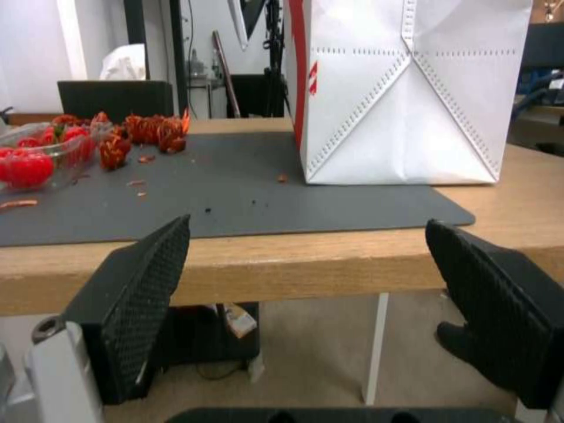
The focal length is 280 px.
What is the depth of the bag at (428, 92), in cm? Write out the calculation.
Real size: about 20.0 cm
Edge pixels: (305, 92), (514, 92)
Apparent size = 514 - 305 = 209 px
Distance from the camera = focal length * real size / apparent size = 280 * 20.0 / 209 = 26.8 cm
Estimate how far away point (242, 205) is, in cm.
24.5
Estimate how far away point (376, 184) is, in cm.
28.1
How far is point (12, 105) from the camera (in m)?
0.713
